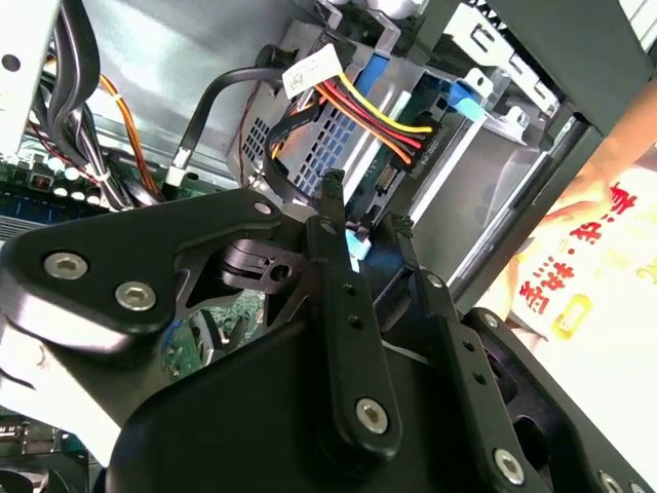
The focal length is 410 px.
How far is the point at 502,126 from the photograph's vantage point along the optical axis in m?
0.200

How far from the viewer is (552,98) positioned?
0.175 metres

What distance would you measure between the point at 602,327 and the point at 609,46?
0.505 m

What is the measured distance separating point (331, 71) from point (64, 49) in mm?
91

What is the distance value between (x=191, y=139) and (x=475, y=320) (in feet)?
0.574

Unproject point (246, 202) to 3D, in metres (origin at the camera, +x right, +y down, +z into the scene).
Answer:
(-0.021, -0.011, 0.107)

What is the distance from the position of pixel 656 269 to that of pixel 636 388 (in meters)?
0.159

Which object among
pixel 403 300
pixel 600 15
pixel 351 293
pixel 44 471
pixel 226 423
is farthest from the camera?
pixel 44 471

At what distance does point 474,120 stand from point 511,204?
58 millimetres

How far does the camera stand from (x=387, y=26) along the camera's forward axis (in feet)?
0.592

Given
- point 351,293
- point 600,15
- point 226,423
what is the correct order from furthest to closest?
point 600,15 > point 351,293 > point 226,423

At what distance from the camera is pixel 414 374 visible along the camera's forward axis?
8.7 cm

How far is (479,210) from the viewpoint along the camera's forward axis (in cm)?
23.6

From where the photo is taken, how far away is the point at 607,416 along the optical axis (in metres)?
0.556

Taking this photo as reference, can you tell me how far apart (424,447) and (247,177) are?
0.206m

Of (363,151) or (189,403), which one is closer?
(189,403)

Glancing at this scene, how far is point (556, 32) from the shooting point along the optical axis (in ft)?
0.492

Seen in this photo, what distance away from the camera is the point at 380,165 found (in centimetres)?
18.1

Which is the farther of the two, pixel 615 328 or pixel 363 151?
pixel 615 328

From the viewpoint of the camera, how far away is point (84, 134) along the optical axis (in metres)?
0.177

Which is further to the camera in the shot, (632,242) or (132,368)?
(632,242)

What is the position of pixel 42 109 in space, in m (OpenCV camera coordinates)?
(-0.115, -0.055, 0.163)

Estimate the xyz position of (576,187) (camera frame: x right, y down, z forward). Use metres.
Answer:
(0.250, -0.057, 0.404)
